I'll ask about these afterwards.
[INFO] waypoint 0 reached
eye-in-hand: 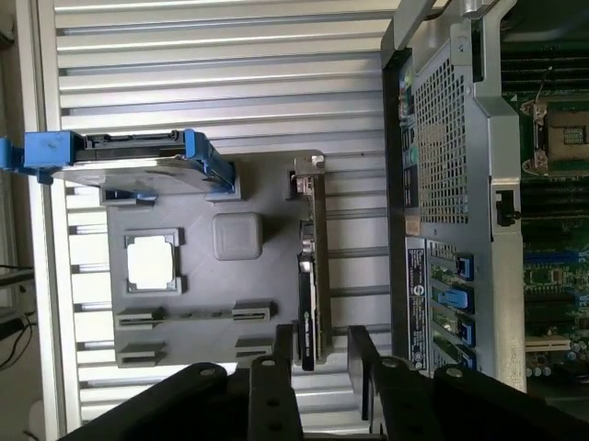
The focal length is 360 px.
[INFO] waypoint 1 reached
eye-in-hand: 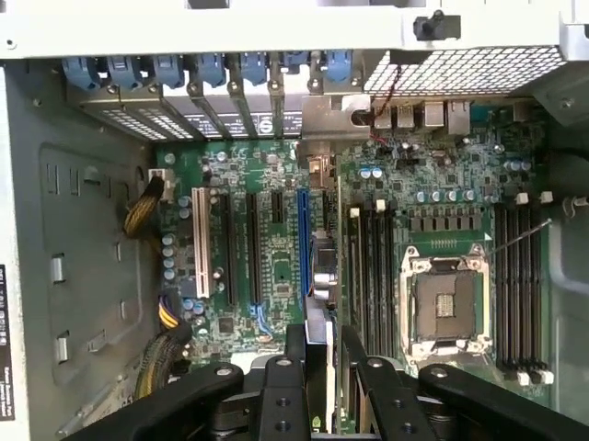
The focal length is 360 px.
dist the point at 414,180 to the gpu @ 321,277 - 18.5 centimeters
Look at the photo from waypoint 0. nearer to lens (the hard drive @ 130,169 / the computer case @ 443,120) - The hard drive
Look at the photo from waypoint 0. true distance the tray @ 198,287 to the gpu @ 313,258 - 13.4 centimeters
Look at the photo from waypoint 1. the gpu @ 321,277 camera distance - 14.3 centimeters
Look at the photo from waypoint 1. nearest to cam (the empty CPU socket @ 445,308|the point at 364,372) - The point at 364,372
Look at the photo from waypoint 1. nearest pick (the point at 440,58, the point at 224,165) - The point at 440,58
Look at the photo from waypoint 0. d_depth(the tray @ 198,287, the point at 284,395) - 27.0 centimeters
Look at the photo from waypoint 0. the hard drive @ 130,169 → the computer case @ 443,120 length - 21.3 centimeters
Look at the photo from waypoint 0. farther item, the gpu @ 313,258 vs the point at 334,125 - The point at 334,125
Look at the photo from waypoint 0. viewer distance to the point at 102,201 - 31.9 centimeters
